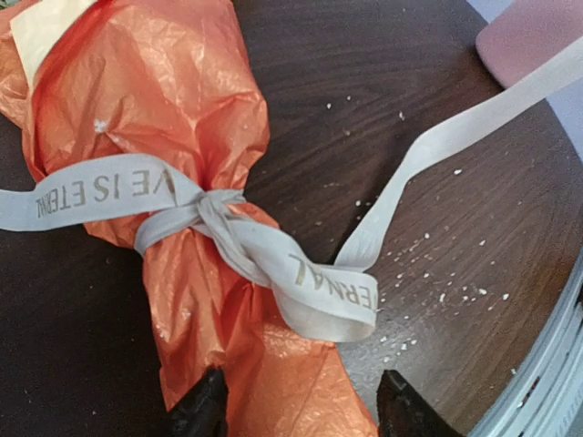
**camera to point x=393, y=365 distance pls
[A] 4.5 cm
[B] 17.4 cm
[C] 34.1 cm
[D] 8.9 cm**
B

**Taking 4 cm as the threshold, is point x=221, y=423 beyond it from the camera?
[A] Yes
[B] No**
A

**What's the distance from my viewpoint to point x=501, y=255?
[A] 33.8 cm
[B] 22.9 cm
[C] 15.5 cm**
B

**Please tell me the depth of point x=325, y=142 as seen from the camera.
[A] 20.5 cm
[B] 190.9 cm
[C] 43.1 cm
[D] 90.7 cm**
A

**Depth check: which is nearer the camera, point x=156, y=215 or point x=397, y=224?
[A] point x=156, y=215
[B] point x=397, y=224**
A

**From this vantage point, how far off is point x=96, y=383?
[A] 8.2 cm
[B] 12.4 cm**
B

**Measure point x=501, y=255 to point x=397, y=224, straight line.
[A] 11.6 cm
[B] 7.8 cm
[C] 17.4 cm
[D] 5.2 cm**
A

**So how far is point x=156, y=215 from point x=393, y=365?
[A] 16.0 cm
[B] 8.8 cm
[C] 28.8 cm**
A

